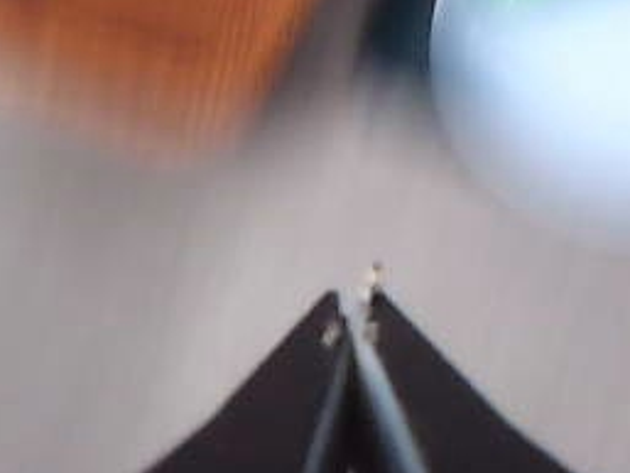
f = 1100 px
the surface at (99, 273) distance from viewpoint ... 50 cm
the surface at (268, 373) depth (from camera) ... 11 cm
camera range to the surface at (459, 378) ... 11 cm
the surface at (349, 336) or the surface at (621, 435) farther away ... the surface at (621, 435)
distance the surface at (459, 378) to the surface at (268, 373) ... 2 cm
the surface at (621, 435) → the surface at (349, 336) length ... 31 cm
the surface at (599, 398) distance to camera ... 41 cm
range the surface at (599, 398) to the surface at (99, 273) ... 22 cm
